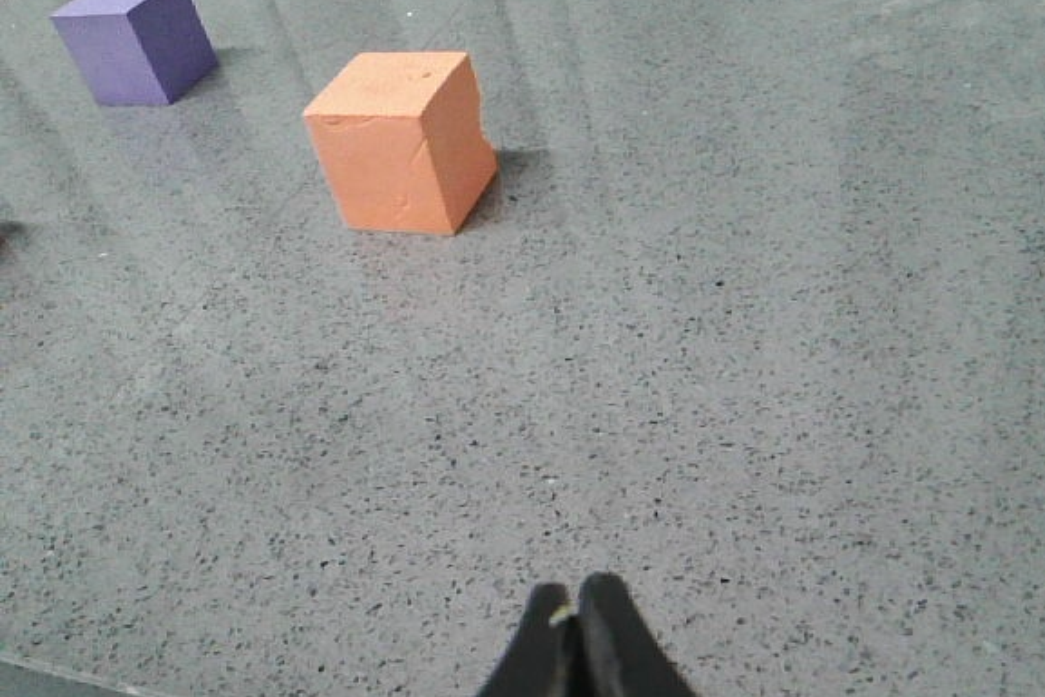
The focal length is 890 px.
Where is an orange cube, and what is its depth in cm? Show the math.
Pixel: (404, 152)
Edges: (400, 53), (400, 229)
Apparent size = 229 - 53 = 176 px
Real size: about 8.3 cm
Depth = focal length * real size / apparent size = 890 * 8.3 / 176 = 42.0 cm
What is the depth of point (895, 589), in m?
0.26
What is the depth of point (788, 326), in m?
0.35
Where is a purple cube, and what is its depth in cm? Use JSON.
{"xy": [138, 44], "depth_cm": 56.0}
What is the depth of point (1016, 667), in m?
0.24
